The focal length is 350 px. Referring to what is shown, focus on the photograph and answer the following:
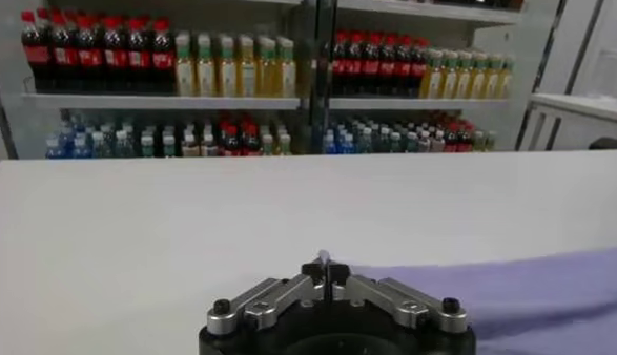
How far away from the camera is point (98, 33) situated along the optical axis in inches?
42.09

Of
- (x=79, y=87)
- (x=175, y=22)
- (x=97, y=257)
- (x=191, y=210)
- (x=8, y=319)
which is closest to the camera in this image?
(x=8, y=319)

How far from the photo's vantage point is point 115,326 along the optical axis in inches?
8.98

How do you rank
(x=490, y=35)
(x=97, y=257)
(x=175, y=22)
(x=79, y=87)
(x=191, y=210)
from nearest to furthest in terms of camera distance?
(x=97, y=257) < (x=191, y=210) < (x=79, y=87) < (x=175, y=22) < (x=490, y=35)

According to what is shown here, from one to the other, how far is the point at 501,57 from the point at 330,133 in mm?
815

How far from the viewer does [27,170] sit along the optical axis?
0.418 meters

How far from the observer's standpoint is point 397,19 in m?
1.612

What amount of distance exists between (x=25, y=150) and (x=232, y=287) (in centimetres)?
119.2

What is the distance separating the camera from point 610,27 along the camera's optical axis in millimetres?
2178

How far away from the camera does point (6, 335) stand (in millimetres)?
214

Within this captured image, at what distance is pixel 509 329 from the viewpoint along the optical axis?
0.839 ft

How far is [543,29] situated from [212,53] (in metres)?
1.305

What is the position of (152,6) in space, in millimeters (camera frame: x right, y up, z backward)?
(-593, 649, -1316)

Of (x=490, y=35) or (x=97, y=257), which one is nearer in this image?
(x=97, y=257)

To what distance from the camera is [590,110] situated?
1.202 m

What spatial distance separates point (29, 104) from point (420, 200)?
1.224 metres

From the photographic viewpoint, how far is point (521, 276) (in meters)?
0.307

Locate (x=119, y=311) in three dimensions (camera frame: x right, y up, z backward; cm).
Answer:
(-13.4, -9.5, -23.9)

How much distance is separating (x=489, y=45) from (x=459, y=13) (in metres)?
0.423

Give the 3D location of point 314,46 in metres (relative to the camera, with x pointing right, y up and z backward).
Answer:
(0.020, 0.430, -1.150)

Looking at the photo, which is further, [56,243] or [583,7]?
[583,7]

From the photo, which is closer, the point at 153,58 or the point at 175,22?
the point at 153,58

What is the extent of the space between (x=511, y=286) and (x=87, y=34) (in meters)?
1.257
